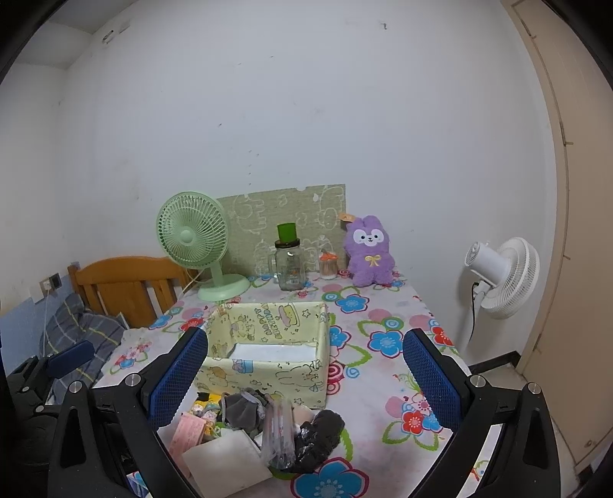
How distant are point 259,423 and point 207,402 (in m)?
0.09

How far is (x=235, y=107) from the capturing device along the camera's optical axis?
2.078 feet

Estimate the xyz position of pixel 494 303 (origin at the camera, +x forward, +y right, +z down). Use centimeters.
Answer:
(56.8, 61.0, 13.4)

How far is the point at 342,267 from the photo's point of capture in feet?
2.61

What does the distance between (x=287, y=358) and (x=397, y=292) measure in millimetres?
355

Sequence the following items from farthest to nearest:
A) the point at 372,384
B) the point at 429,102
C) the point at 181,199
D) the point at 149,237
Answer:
1. the point at 149,237
2. the point at 429,102
3. the point at 181,199
4. the point at 372,384

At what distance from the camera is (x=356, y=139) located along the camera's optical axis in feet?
2.15

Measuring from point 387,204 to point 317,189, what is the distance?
0.23 meters

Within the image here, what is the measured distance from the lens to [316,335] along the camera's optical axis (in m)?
0.41

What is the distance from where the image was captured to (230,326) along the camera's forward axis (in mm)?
421

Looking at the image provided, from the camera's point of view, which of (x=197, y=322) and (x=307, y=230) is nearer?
(x=197, y=322)

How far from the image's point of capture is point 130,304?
34.60 inches

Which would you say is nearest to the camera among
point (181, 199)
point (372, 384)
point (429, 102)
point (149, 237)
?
point (372, 384)

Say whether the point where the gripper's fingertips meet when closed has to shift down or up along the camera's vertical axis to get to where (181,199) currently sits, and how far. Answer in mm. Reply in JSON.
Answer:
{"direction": "up", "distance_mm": 198}

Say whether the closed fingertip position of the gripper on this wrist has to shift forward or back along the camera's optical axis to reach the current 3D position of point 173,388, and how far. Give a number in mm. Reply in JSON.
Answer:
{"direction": "back", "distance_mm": 60}

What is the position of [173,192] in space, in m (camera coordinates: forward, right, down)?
(0.738, -0.477, -0.253)

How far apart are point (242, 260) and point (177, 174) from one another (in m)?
0.40

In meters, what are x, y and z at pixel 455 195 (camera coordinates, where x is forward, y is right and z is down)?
(0.685, 0.530, -0.237)

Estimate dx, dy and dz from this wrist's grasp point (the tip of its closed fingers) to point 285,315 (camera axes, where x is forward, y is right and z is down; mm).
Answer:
(274, -34, 56)

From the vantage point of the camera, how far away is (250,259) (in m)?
0.81

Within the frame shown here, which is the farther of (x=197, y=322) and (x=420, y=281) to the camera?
(x=420, y=281)

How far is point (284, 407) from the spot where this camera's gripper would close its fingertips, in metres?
0.20

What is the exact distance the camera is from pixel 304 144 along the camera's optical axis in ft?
2.21

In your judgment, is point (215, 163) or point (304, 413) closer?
point (304, 413)

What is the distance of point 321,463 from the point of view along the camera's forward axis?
19.6 centimetres

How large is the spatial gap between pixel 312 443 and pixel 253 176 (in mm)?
721

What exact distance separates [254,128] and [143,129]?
473 millimetres
